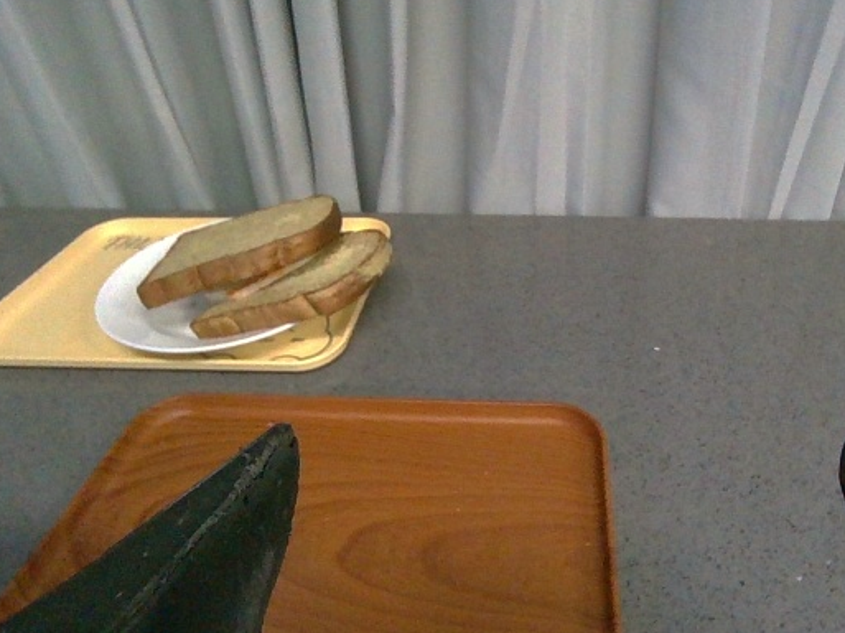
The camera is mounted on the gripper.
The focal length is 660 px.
The arm's lateral step to align the jaws with the brown wooden tray at pixel x=452, y=554 is 4.3 centimeters to the left.
Projected onto the approach axis, the distance from the fingertips to the brown wooden tray at pixel x=452, y=554 comes to 16.0 centimeters.
